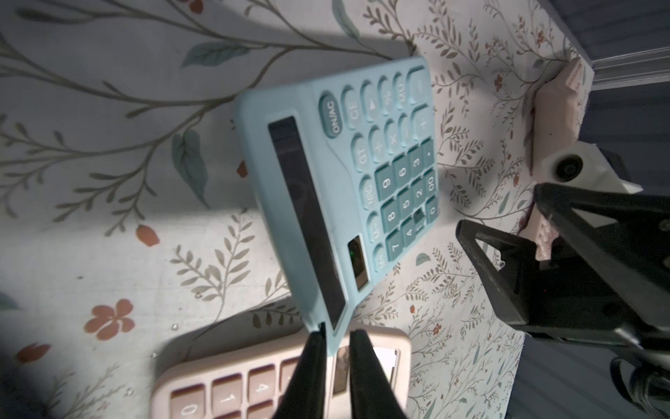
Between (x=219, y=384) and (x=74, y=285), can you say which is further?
(x=219, y=384)

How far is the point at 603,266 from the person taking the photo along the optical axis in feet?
0.387

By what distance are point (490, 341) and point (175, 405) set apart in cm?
42.2

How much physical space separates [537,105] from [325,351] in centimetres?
34.5

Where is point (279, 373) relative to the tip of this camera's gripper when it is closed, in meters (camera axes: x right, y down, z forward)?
(-0.030, 0.033, 0.033)

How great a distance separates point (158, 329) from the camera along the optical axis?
0.110 meters

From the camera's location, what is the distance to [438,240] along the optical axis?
0.744ft

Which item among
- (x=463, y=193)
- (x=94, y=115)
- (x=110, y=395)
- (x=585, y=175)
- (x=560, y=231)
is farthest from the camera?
(x=463, y=193)

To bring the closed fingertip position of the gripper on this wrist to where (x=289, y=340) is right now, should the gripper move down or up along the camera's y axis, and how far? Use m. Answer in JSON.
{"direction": "down", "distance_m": 0.021}

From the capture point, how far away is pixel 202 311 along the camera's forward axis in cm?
12.0

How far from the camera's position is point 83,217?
0.289 ft

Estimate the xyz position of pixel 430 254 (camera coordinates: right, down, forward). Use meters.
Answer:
(0.091, 0.040, 0.224)

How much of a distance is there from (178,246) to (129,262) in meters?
0.018

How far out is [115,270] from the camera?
9.7 cm

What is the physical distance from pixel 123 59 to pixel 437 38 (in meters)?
0.187

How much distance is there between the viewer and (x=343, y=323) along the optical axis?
116 millimetres

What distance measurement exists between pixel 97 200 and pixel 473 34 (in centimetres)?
26.5

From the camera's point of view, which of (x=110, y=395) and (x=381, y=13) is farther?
(x=381, y=13)

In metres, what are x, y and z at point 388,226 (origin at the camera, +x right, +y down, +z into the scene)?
(0.032, 0.009, 0.138)

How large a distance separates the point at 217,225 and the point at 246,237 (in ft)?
0.052

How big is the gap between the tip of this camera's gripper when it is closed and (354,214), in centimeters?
5.4

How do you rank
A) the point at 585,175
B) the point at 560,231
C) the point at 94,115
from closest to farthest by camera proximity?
the point at 94,115, the point at 560,231, the point at 585,175

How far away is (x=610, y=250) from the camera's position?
116mm

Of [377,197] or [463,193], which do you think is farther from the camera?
[463,193]

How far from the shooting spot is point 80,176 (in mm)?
85

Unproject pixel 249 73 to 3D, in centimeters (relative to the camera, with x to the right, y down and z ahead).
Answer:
(-3.9, -5.9, 10.9)

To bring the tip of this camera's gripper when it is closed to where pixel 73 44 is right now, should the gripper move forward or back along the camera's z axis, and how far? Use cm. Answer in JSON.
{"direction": "back", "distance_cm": 1.7}
